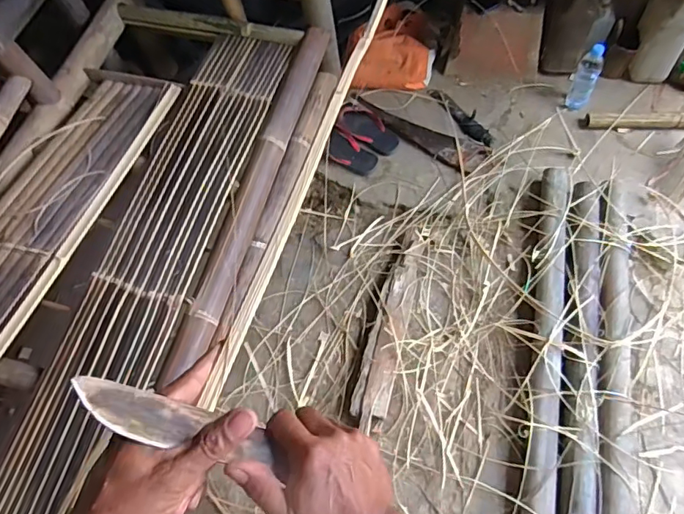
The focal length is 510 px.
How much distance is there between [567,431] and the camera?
1122 millimetres

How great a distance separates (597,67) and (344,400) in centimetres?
111.3

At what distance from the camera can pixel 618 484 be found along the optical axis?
3.501ft

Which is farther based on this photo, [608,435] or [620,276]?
[620,276]

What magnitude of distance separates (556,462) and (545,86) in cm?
107.1

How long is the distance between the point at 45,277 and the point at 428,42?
1228 millimetres

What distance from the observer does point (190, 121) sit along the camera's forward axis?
1.287 meters

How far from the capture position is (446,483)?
1192 millimetres

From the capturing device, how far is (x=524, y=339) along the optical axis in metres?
1.260

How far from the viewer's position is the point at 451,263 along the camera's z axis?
138.7 cm

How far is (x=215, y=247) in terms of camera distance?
116.8cm

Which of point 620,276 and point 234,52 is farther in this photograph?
point 234,52

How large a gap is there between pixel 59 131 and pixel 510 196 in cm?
117.7

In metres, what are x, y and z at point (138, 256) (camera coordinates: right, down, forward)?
(-0.439, -0.001, 1.162)

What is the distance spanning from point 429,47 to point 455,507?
4.289 ft

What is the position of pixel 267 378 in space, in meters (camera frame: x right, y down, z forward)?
(-0.189, 0.317, 1.360)

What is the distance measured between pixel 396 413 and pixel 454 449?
164mm

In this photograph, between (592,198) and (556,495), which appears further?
(592,198)

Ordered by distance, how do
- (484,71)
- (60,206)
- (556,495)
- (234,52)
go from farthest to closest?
1. (484,71)
2. (234,52)
3. (60,206)
4. (556,495)

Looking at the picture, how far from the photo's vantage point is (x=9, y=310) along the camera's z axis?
1106 mm

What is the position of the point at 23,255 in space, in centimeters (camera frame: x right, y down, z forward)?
(-67.6, -0.4, 116.1)

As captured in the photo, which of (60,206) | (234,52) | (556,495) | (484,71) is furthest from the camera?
(484,71)

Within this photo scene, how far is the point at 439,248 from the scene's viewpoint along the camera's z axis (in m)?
1.407
